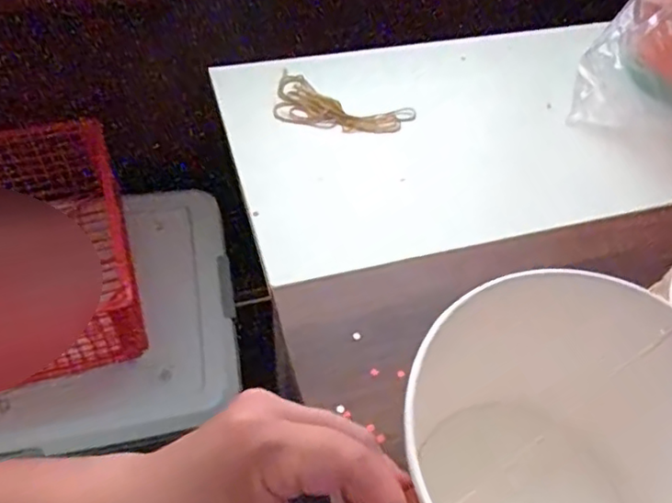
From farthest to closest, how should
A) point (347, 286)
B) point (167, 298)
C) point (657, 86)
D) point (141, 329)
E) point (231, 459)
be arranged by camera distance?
point (167, 298) → point (141, 329) → point (657, 86) → point (347, 286) → point (231, 459)

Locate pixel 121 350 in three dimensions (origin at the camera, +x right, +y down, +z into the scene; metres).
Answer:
(-0.304, 0.141, 0.879)

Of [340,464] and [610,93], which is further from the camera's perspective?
[610,93]

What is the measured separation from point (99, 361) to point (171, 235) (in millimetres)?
290

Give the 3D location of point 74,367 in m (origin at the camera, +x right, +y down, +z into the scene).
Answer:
(-0.365, 0.162, 0.865)

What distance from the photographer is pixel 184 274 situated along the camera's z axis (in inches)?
44.93

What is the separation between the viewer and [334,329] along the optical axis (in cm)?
44.0

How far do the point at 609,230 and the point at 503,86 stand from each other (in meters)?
0.207

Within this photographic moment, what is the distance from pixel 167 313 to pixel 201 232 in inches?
7.22

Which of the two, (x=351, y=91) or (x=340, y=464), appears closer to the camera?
(x=340, y=464)

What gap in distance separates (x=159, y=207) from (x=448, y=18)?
0.598 metres

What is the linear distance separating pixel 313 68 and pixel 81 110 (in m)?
0.320

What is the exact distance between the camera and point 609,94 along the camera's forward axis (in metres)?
0.619

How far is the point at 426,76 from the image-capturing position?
25.32 inches

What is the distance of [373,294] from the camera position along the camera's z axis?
1.521 ft

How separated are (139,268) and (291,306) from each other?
0.742 m

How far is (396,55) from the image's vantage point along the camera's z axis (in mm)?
668

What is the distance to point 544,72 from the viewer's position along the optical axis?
0.642 metres

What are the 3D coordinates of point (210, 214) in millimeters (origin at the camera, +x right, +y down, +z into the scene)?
(-220, -66, 1081)

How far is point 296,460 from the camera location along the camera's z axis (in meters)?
0.218

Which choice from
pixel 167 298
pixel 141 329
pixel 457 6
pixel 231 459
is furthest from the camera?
pixel 167 298

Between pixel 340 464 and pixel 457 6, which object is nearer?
pixel 340 464

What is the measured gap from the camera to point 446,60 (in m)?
0.664
